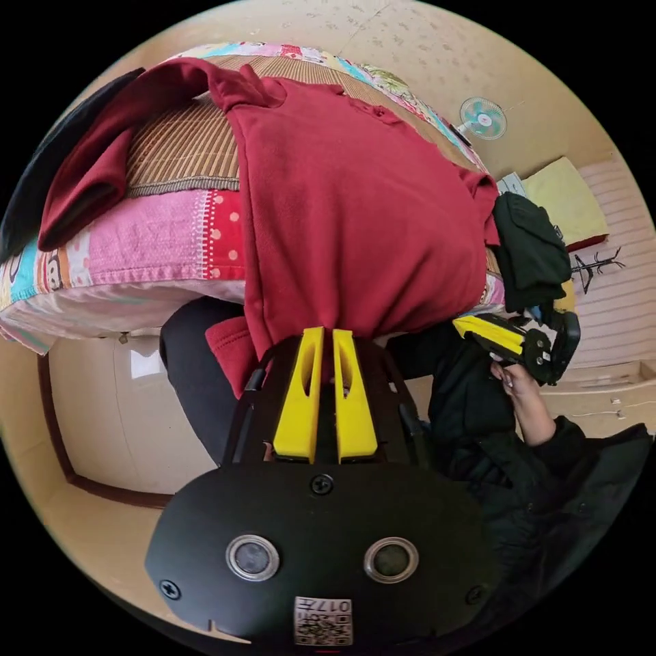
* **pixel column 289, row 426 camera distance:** 3 in.
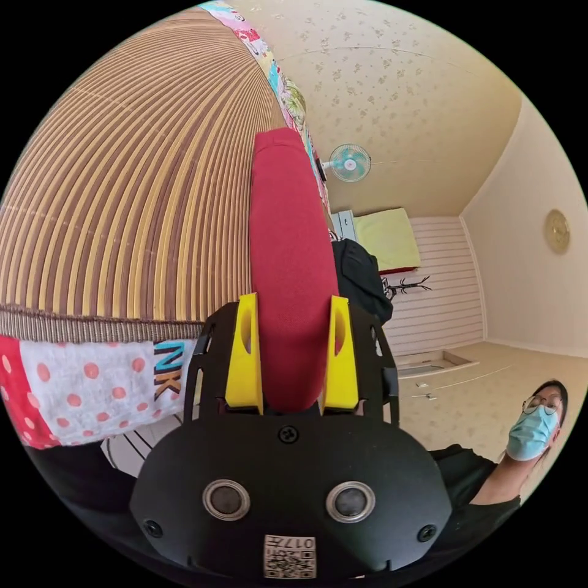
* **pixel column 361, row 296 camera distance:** 21 in.
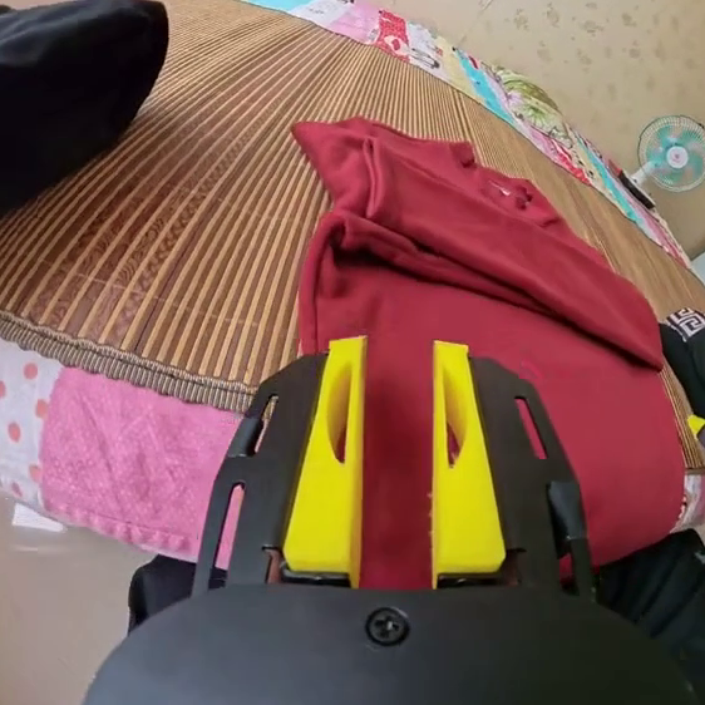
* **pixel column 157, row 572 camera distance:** 10 in.
